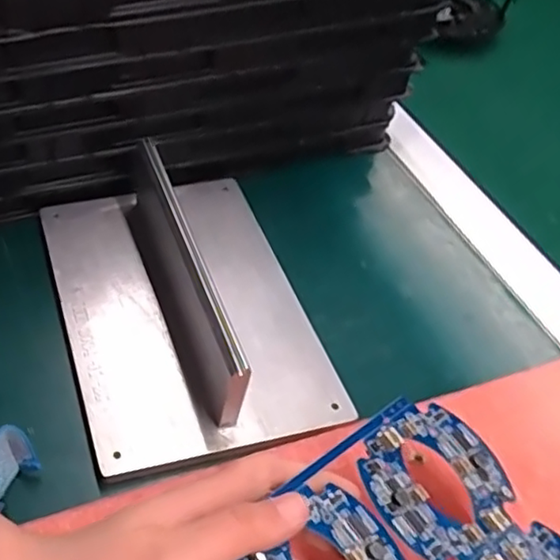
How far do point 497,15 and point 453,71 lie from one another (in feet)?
0.195

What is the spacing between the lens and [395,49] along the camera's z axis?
0.473 meters

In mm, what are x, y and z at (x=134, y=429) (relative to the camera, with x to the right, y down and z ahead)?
(-76, 78, 311)

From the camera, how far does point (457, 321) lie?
422 millimetres

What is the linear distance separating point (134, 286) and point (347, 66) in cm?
21.5

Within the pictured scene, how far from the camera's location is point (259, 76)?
0.429 meters

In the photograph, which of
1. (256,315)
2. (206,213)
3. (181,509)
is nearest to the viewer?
(181,509)

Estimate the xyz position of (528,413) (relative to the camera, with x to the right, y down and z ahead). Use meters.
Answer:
(0.128, 0.074, 0.369)

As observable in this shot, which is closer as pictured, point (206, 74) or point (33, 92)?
point (33, 92)

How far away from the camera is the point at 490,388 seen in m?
0.376

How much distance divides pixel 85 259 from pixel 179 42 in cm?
14.2

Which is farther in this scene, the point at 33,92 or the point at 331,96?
the point at 331,96

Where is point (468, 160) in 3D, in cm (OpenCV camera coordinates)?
(19.6, -12.7, 77.7)

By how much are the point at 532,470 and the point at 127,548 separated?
0.749 feet

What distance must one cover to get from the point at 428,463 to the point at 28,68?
12.02 inches

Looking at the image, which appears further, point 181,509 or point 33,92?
point 33,92

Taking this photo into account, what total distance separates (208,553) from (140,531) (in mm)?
25

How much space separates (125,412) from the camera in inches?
12.49

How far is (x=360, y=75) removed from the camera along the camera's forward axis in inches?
18.69

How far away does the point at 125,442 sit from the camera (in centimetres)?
30.5

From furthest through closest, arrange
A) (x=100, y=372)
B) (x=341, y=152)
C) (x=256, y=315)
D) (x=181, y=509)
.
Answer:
(x=341, y=152) > (x=256, y=315) > (x=100, y=372) > (x=181, y=509)

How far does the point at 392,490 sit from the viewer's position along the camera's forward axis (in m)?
0.285

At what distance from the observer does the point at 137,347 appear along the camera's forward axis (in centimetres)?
34.6
